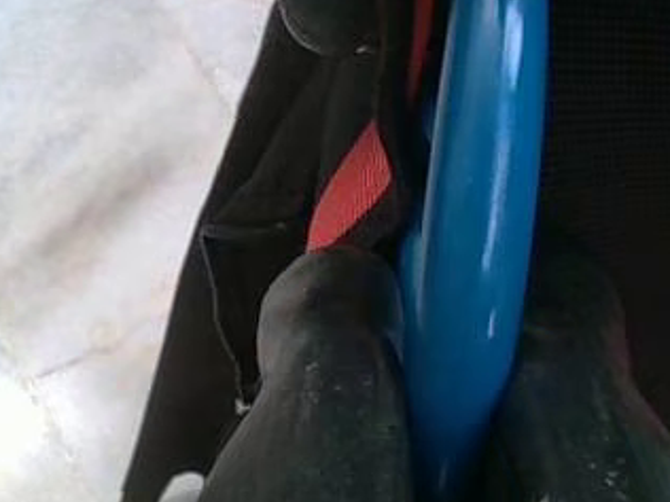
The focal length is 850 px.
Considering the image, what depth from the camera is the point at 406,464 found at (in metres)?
0.06

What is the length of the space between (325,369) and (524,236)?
21 mm

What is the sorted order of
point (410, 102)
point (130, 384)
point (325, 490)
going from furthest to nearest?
1. point (130, 384)
2. point (410, 102)
3. point (325, 490)

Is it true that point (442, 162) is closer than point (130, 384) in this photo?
Yes

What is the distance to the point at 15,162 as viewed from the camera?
2.841 ft

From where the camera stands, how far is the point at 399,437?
64mm

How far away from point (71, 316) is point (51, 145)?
194 millimetres

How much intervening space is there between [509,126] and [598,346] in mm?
21

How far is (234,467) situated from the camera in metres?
0.06

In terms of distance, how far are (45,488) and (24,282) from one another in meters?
0.20

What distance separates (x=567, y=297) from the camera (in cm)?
8.1

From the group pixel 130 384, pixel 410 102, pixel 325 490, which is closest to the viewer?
pixel 325 490

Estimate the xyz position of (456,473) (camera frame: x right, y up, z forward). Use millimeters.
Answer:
(10, -19, 70)

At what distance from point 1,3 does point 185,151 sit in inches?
10.83

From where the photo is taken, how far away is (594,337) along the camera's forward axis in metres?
0.07

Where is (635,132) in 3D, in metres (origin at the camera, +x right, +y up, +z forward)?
(0.033, 0.013, 0.093)

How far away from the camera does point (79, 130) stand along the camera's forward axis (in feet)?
2.94

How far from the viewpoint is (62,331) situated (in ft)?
2.61

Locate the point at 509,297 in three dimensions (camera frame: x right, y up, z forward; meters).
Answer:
(0.015, -0.004, 0.071)

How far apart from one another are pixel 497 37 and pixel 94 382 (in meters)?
0.76

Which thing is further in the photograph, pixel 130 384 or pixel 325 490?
pixel 130 384

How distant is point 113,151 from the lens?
0.89m
